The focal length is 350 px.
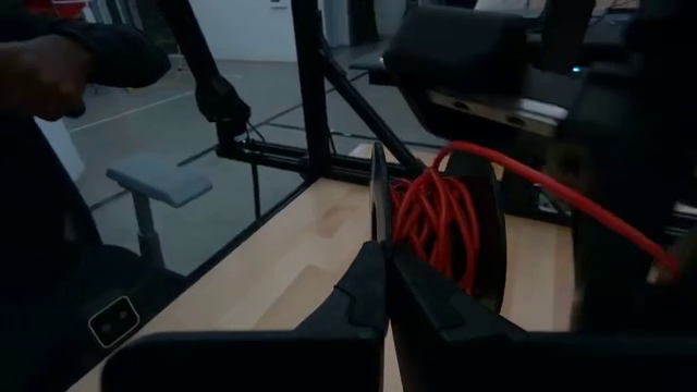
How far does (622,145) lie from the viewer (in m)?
0.086

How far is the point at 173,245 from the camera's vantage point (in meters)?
1.854

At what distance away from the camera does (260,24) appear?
203.36 inches

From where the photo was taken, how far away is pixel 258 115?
136.50 inches

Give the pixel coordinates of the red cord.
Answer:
(438, 222)

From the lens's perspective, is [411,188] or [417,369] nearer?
[417,369]

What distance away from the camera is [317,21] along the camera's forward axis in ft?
1.854

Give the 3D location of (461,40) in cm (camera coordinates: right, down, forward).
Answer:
(3.3, -4.7, 10.5)

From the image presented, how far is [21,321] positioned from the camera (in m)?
0.478

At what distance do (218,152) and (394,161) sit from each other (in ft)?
1.356

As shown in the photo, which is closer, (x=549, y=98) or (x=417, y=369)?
(x=417, y=369)

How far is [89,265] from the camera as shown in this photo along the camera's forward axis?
0.680 m

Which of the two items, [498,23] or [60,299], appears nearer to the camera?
[498,23]

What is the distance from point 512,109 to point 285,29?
5.679 m

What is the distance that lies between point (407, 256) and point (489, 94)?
6.6 centimetres

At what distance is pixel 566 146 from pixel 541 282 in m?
0.398

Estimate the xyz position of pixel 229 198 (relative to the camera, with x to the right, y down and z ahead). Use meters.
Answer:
(-0.775, 0.002, 2.228)

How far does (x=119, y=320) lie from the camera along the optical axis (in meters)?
0.380
